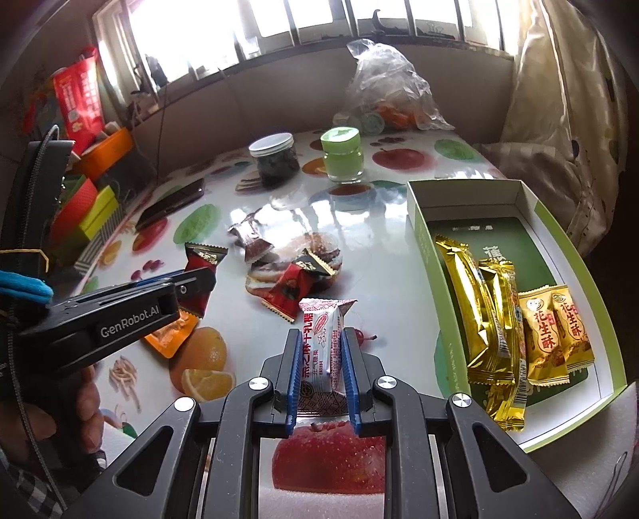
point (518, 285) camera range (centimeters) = 15.9
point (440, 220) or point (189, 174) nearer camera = point (440, 220)
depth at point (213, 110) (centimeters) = 48.9
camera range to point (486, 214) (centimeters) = 21.8
